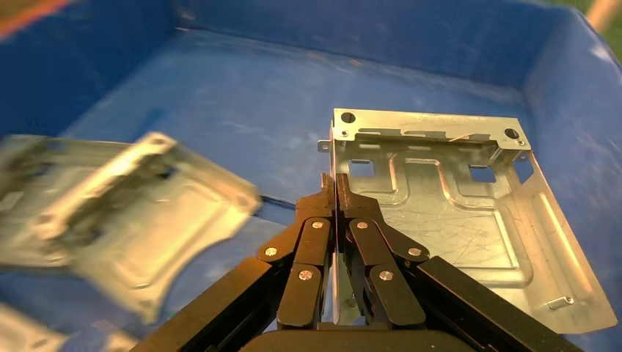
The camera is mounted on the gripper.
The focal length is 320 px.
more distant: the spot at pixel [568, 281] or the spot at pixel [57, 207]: the spot at pixel [57, 207]
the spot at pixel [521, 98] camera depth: 13.9 in
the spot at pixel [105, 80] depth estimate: 13.4 in
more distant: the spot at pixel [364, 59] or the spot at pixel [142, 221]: the spot at pixel [364, 59]
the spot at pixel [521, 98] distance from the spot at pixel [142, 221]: 15.7 in
